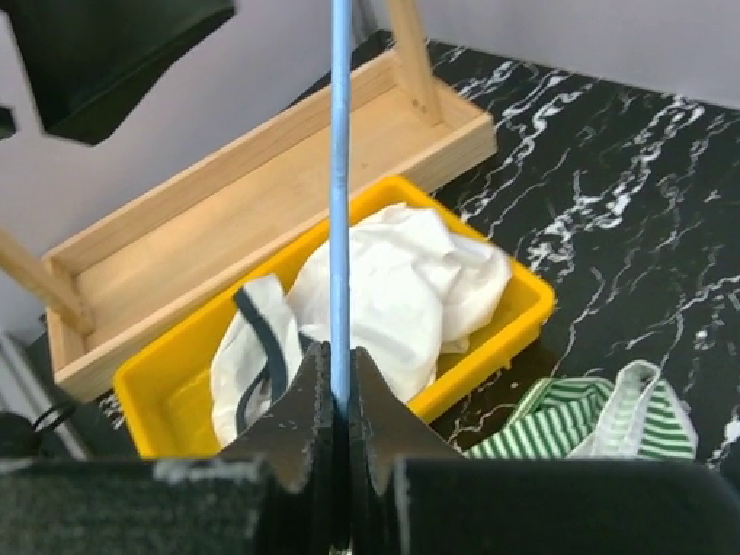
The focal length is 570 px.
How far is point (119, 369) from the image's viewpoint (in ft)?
1.870

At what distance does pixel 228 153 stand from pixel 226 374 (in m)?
0.362

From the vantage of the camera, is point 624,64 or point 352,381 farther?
point 624,64

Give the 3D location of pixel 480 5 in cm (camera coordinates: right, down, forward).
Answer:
(15.1, -37.4, 78.7)

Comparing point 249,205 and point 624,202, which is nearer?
point 624,202

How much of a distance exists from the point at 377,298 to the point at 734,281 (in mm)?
320

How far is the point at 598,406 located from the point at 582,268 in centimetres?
15.8

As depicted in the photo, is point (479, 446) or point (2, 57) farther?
point (2, 57)

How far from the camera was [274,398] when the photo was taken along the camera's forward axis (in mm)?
491

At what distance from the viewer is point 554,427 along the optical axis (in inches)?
17.79

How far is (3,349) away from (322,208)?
1.526 ft

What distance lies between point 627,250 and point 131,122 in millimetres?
639

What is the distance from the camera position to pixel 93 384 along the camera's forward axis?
2.048 feet

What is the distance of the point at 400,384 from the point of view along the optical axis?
0.483 meters

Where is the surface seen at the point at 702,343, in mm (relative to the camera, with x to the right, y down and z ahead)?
(282, 56, 489)

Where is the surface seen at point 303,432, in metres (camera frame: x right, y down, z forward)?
(-0.010, 0.024, 0.088)

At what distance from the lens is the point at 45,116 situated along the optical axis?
0.567 ft

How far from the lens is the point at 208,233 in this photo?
0.753 m

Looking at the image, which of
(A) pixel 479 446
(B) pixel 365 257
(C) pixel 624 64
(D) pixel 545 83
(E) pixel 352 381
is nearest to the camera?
(E) pixel 352 381

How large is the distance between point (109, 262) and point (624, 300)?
64.5 cm

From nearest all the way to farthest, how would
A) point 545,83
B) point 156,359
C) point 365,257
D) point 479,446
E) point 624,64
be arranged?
point 479,446, point 365,257, point 156,359, point 624,64, point 545,83

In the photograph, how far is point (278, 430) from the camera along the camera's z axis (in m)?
0.088

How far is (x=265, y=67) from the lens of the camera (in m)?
0.873
